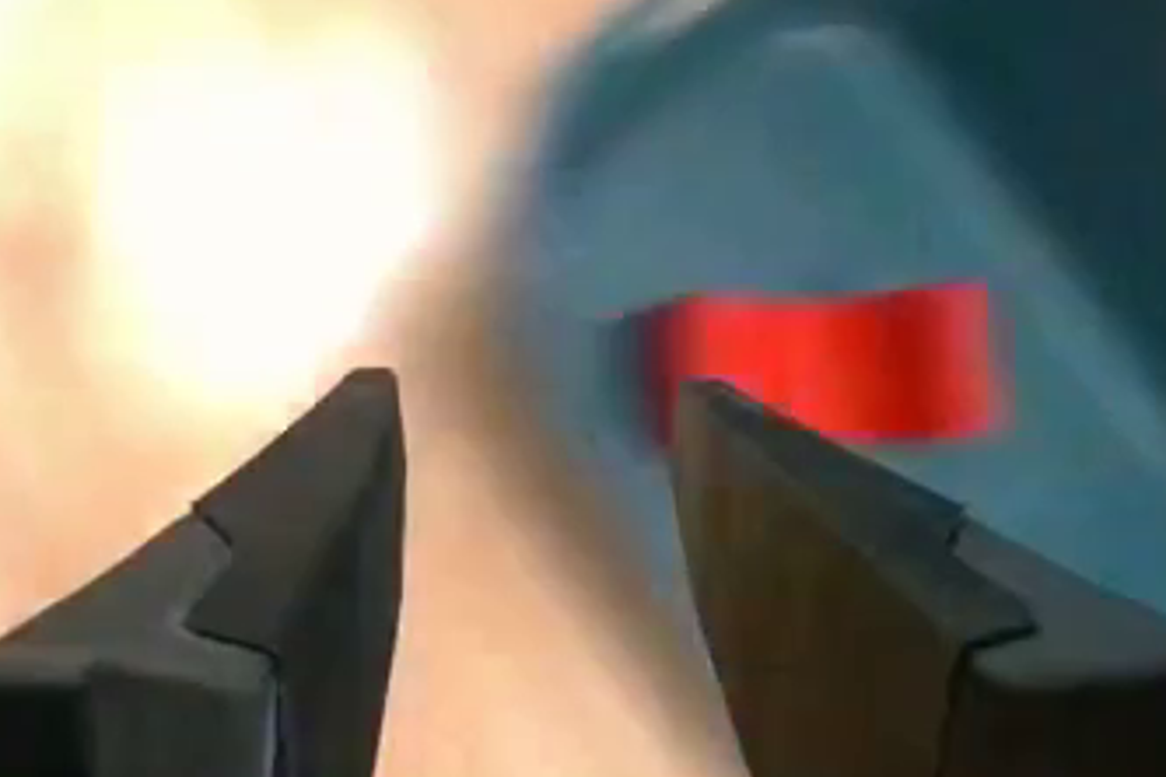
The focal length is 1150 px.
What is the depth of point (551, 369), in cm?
23.2
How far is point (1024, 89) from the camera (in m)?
0.246
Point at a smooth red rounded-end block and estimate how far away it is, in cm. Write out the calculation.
Location: (873, 365)
Endpoints: (661, 375), (997, 359)
Size in the image = √((997 - 661)² + (375 - 359)²) = 336 px
Real size ≈ 6.5 cm
Depth = focal length · real size / size in the image = 1150 · 6.5 / 336 = 22.2 cm
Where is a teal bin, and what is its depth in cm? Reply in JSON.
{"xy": [968, 78], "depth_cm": 25.5}
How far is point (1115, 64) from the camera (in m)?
0.227
